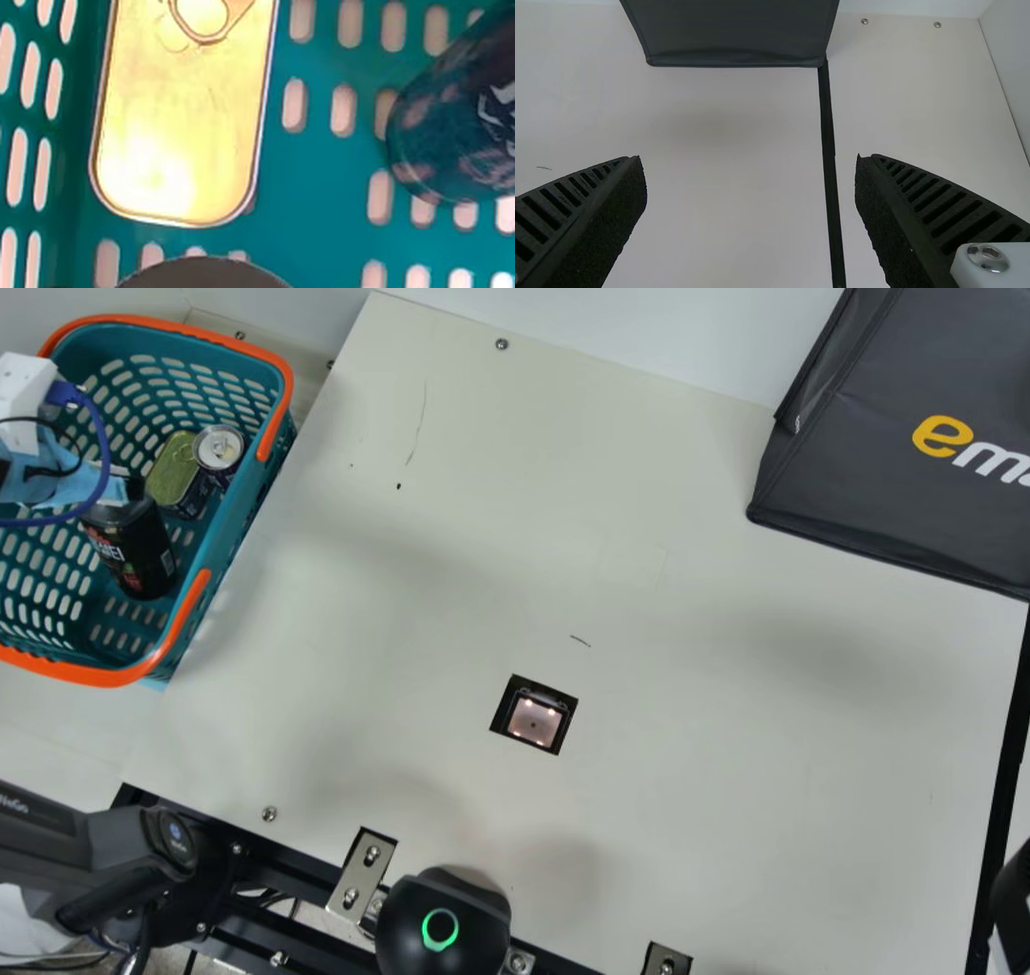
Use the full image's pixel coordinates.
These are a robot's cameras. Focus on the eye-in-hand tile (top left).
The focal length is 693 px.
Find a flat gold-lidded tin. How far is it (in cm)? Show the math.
Position in the image: (186, 76)
Edges: (102, 67), (267, 87)
Span in the image = sqrt((267 - 102)**2 + (87 - 67)**2) = 166 px
Actual span ~ 5.6 cm
Depth = focal length * actual span / span in the image = 693 * 5.6 / 166 = 23.4 cm
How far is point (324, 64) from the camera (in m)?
0.286
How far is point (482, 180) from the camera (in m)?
0.216
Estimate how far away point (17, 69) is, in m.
0.226
